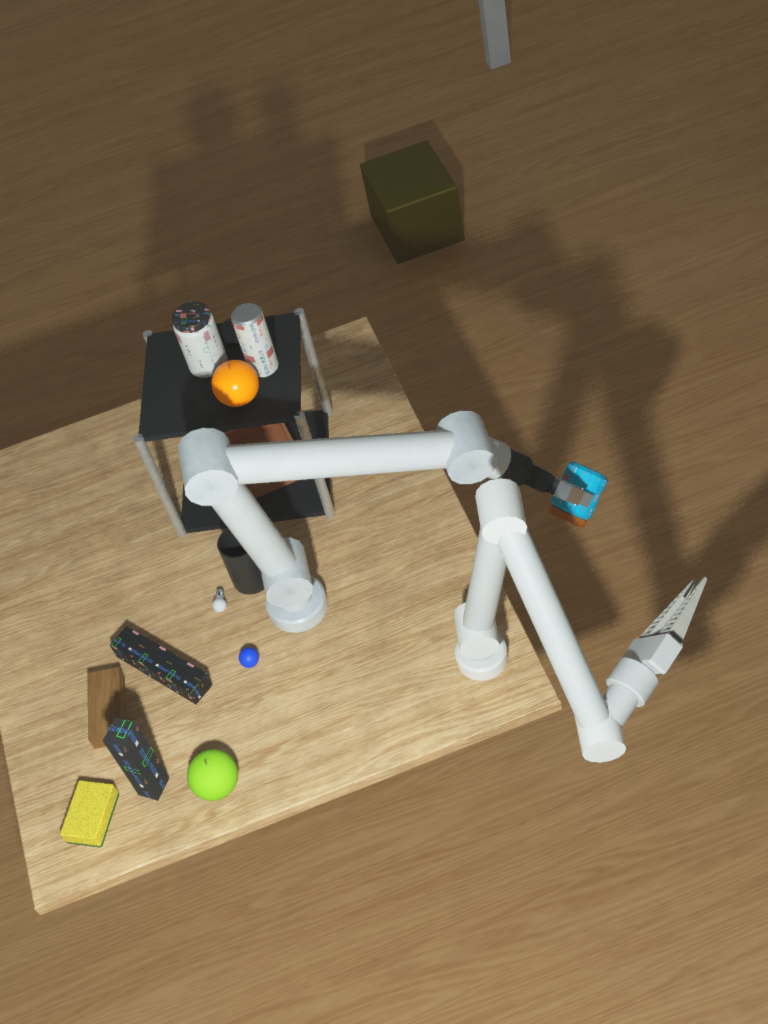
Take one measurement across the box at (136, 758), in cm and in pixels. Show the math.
Actual size ≈ 5.5 cm
Endpoints: (121, 769), (151, 749)
Size in the image = √((151 - 121)² + (769 - 749)²) = 36 px
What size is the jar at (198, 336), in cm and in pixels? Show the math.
Actual size ≈ 13.1 cm
Endpoints: (185, 303), (213, 373)
Size in the image = √((213 - 185)² + (373 - 303)²) = 75 px
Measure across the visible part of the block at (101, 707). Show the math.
Actual size ≈ 6.2 cm
Endpoints: (88, 708), (125, 707)
Size in the image = √((125 - 88)² + (708 - 707)²) = 37 px
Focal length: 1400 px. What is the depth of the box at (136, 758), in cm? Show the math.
Depth = focal length · actual size / size in the image = 1400 · 5.5 / 36 = 213.9 cm
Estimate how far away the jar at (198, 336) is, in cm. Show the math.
Depth = focal length · actual size / size in the image = 1400 · 13.1 / 75 = 244.5 cm
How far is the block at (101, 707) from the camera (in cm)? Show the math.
Depth = focal length · actual size / size in the image = 1400 · 6.2 / 37 = 234.6 cm
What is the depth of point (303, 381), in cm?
277.8
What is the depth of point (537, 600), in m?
2.021
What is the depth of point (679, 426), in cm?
356.9
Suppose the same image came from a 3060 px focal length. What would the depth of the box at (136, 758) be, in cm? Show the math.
Depth = focal length · actual size / size in the image = 3060 · 5.5 / 36 = 467.5 cm
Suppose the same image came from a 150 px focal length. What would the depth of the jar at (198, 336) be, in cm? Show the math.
Depth = focal length · actual size / size in the image = 150 · 13.1 / 75 = 26.2 cm
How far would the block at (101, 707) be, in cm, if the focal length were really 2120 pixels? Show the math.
Depth = focal length · actual size / size in the image = 2120 · 6.2 / 37 = 355.2 cm
